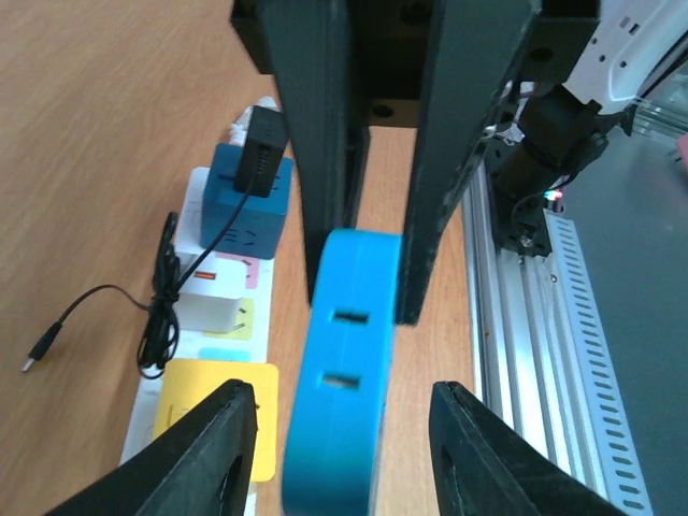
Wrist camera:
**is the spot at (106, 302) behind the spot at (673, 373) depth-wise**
Nope

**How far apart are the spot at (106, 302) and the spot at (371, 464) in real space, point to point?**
Somewhere around 0.301 metres.

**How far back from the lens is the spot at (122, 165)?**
Maybe 0.387 metres.

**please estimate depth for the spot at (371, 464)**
It's 0.072 metres away.

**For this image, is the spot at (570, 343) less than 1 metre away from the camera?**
Yep

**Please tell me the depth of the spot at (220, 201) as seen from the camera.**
0.280 metres from the camera.

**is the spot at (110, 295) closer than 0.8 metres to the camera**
Yep

